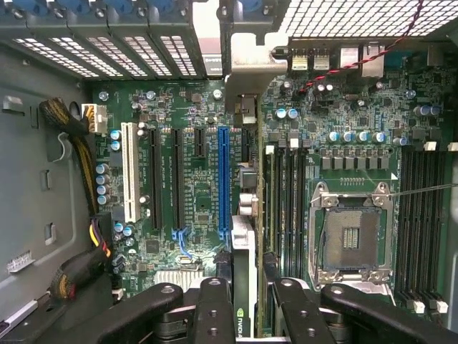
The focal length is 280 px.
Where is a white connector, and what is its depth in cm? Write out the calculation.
Location: (127, 128)
Opposite edges: (128, 122), (132, 221)
Size in pixels = √((132 − 128)² + (221 − 122)²) = 99 px
Physical size ≈ 8.4 cm
Distance = focal length × physical size ÷ size in pixels = 280 × 8.4 ÷ 99 = 23.8 cm
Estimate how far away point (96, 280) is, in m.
0.220
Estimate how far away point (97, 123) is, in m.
0.228
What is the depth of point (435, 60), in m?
0.219
